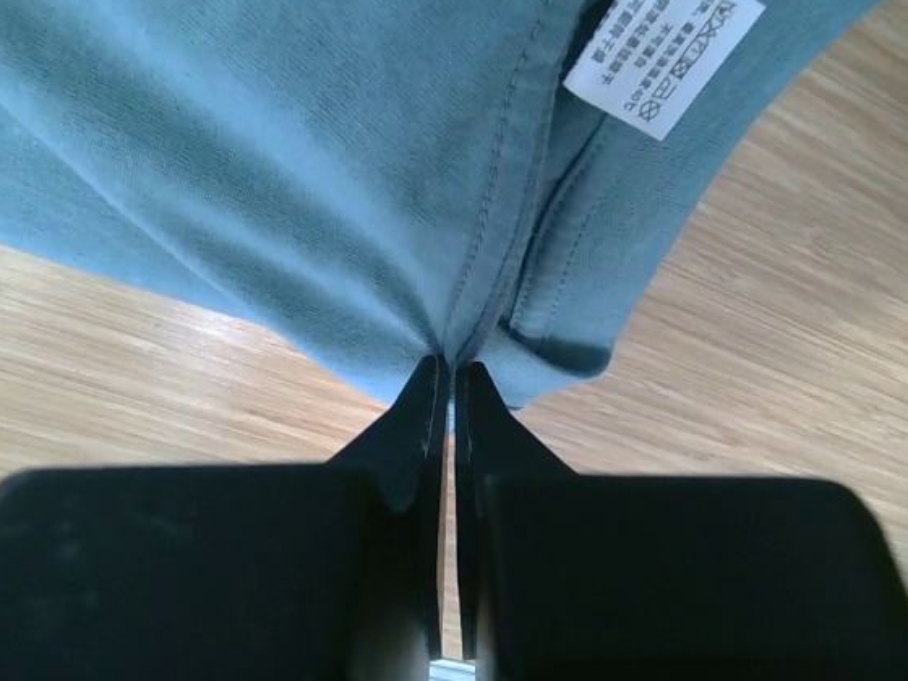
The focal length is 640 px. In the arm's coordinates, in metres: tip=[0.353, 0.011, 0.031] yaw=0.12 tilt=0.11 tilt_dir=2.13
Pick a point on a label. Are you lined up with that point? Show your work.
Label: at (676, 20)
Spot straight below the gripper: (457, 315)
Error right in the picture ≈ 0.036 m
Error up in the picture ≈ 0.077 m
Picture right, in the arm's axes = (cos(yaw), sin(yaw)) = (cos(0.12), sin(0.12)) = (0.993, 0.120)
Picture up, in the arm's axes = (-sin(yaw), cos(yaw)) = (-0.120, 0.993)
Move = error right · picture right + error up · picture up = 0.036 · (0.993, 0.120) + 0.077 · (-0.120, 0.993) = (0.027, 0.081) m
Target = tip + move = (0.353, 0.011) + (0.027, 0.081) = (0.380, 0.092) m
Length of the move = √(0.027² + 0.081²) = 0.085 m
Lined up (within 0.02 m)? 0.085 ≥ 0.02, so no
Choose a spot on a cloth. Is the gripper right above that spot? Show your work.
Cloth: at (291, 117)
Spot straight below the gripper: (457, 315)
Error right in the picture ≈ -0.030 m
Error up in the picture ≈ 0.057 m
Picture right, in the arm's axes = (cos(yaw), sin(yaw)) = (cos(0.12), sin(0.12)) = (0.993, 0.120)
Picture up, in the arm's axes = (-sin(yaw), cos(yaw)) = (-0.120, 0.993)
Move = error right · picture right + error up · picture up = -0.030 · (0.993, 0.120) + 0.057 · (-0.120, 0.993) = (-0.037, 0.053) m
Target = tip + move = (0.353, 0.011) + (-0.037, 0.053) = (0.316, 0.064) m
Length of the move = √((-0.037)² + 0.053²) = 0.065 m
Lined up (within 0.02 m)? 0.065 ≥ 0.02, so no
